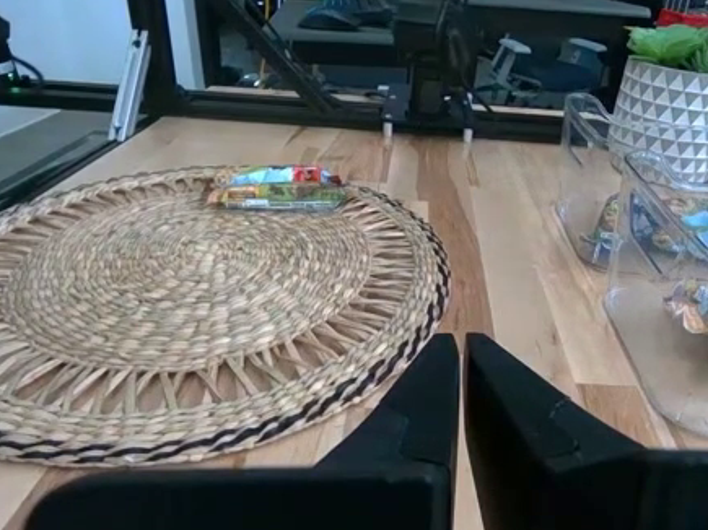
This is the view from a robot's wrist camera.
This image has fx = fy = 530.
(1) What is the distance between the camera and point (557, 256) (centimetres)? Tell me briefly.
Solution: Point (557, 256) sits 43.9cm from the camera.
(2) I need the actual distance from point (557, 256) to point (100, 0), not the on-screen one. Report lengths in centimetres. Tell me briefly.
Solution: Straight-line distance, point (557, 256) to point (100, 0): 322.4cm.
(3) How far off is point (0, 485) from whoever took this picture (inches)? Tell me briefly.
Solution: Point (0, 485) lies at roughly 9.7in from the camera.
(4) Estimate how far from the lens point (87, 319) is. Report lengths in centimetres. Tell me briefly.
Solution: The range from the camera to point (87, 319) is 34.3cm.
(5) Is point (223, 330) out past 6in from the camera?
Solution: Yes.
